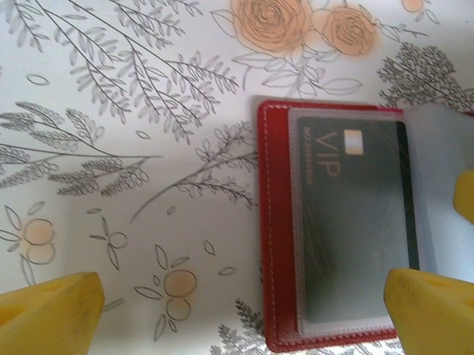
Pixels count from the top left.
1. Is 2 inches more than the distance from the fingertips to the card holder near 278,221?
yes
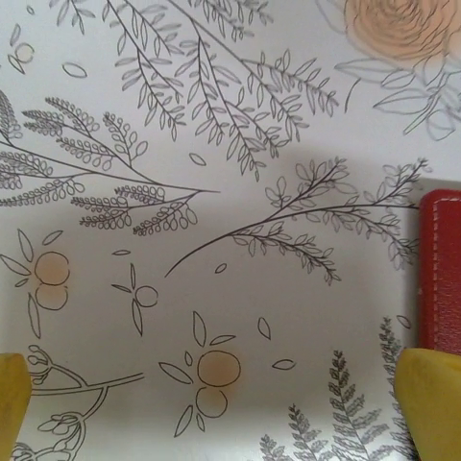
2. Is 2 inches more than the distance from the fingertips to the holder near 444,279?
no
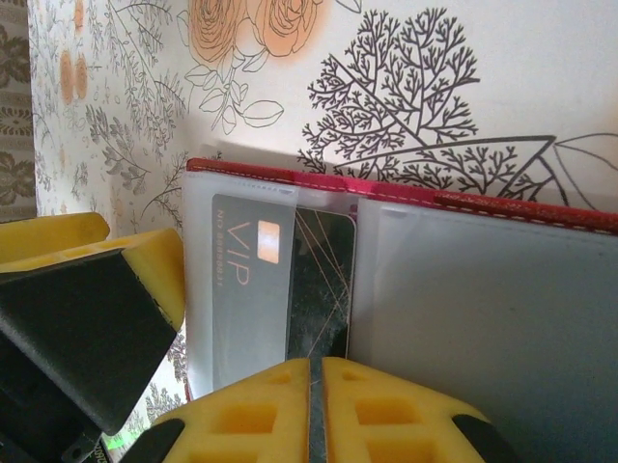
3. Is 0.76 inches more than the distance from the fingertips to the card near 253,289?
no
